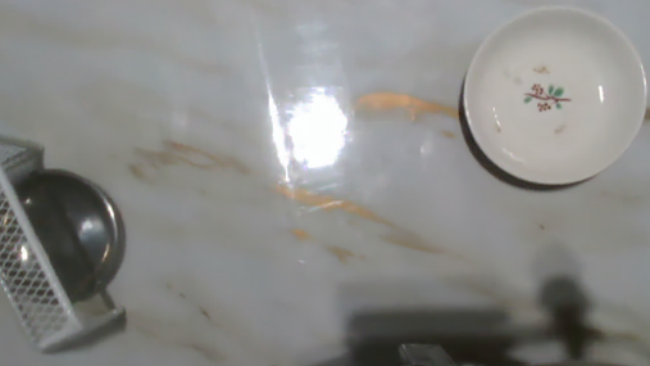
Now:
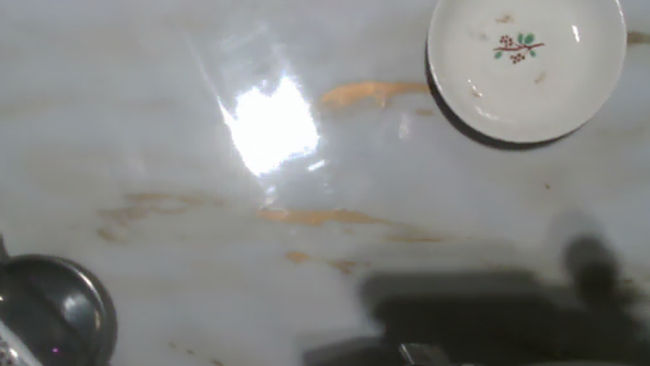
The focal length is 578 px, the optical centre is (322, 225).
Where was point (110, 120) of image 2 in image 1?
[167, 71]
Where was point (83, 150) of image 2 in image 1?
[136, 92]
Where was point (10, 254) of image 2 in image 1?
[46, 166]
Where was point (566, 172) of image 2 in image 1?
[562, 220]
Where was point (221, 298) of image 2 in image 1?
[223, 255]
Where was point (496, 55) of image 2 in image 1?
[526, 100]
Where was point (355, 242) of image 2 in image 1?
[357, 235]
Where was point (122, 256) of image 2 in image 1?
[145, 194]
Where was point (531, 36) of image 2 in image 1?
[560, 90]
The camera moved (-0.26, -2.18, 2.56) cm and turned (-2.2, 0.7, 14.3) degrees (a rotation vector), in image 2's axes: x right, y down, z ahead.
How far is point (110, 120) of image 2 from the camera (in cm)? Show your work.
In image 1: (167, 71)
Lens distortion: small
With the camera's turn undone = (167, 71) rotated by (2.2, -0.7, -14.3) degrees = (121, 91)
Parallax in y = 91 - 120 = -29 px
Pixels from centre = 91 - 225 = -134 px
Depth = (focal length * move down - pixels from centre * move ahead) / parallax = (578 * (-2.18) - (-134) * 2.56) / (-29) = (-1260.04 - (-343.04)) / (-29) = -917 / (-29) = 31.6 cm
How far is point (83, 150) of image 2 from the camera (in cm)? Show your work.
In image 1: (136, 92)
Lens distortion: small
With the camera's turn undone = (136, 92) rotated by (2.2, -0.7, -14.3) degrees = (96, 120)
Parallax in y = 120 - 150 = -30 px
Pixels from centre = 120 - 225 = -105 px
Depth = (focal length * move down - pixels from centre * move ahead) / parallax = (578 * (-2.18) - (-105) * 2.56) / (-30) = (-1260.04 - (-268.8)) / (-30) = -991.24 / (-30) = 33.0 cm
